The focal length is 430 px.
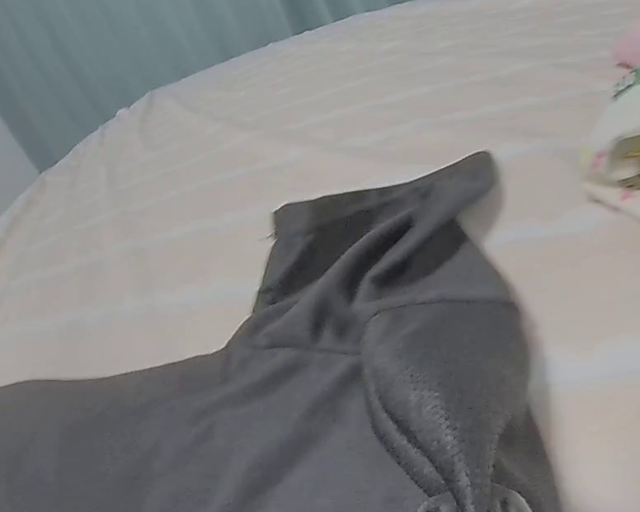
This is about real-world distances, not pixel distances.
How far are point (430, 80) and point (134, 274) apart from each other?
30.7 centimetres

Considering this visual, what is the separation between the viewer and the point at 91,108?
6.266 feet

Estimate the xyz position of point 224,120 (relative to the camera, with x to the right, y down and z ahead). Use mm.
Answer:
(-130, -175, 571)

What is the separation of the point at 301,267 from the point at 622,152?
152mm

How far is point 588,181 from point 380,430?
0.139m

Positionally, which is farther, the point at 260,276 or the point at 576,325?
the point at 260,276

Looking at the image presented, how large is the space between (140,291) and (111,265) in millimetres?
83

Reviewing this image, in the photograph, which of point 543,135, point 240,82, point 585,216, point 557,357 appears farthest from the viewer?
point 240,82

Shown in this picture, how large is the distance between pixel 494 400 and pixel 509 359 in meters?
0.020

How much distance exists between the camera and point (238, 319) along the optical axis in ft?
0.747

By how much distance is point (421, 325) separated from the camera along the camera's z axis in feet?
0.464

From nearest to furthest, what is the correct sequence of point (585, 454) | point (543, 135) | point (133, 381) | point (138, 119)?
point (585, 454), point (133, 381), point (543, 135), point (138, 119)

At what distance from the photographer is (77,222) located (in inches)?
20.99

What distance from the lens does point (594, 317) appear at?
130 millimetres

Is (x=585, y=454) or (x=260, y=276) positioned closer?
(x=585, y=454)

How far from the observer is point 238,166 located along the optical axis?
406 millimetres

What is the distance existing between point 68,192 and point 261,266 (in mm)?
620

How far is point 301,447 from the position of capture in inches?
5.50

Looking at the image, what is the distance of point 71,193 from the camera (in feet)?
2.291

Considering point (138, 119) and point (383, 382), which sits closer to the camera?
point (383, 382)

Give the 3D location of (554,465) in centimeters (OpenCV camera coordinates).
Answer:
(6.4, 6.2, 10.2)

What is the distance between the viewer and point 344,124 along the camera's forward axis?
0.378 metres

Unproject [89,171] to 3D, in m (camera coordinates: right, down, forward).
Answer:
(-0.420, -0.148, 0.763)
